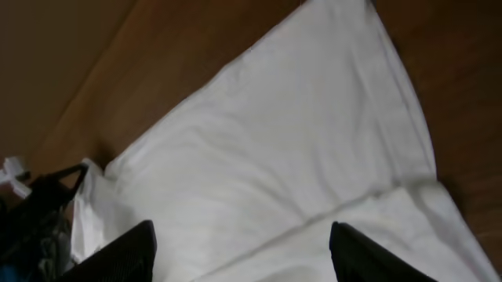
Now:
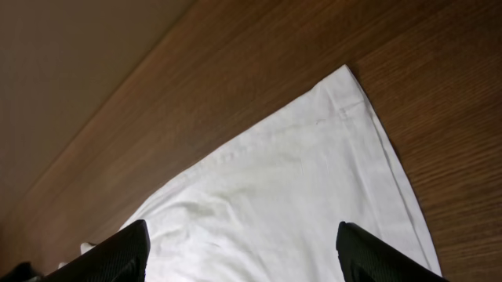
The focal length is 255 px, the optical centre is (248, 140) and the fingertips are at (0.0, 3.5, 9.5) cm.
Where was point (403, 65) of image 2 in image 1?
out of view
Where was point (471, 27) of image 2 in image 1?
out of view
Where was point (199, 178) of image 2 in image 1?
[207, 100]
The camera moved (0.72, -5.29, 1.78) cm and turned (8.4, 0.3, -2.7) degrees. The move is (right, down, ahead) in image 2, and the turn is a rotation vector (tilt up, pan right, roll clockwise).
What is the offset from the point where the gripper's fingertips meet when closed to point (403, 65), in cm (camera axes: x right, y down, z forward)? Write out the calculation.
Same point in image 1: out of view, so can't triangulate
Estimated depth ≈ 22.1 cm
Right of the camera ≈ 13.6 cm
Down from the camera ≈ -6.6 cm
Offset = (right, down, depth) − fingertips = (13.6, -6.6, 22.1) − (0.0, 3.5, 9.5) = (13.6, -10.1, 12.6) cm
Would closing now pinch that exact spot? no
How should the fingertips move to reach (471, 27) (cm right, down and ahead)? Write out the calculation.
Same point in image 1: out of view, so can't triangulate
Estimated depth ≈ 19.8 cm
Right of the camera ≈ 17.5 cm
Down from the camera ≈ -8.9 cm
Offset = (right, down, depth) − fingertips = (17.5, -8.9, 19.8) − (0.0, 3.5, 9.5) = (17.5, -12.4, 10.3) cm
Would closing now pinch that exact spot? no
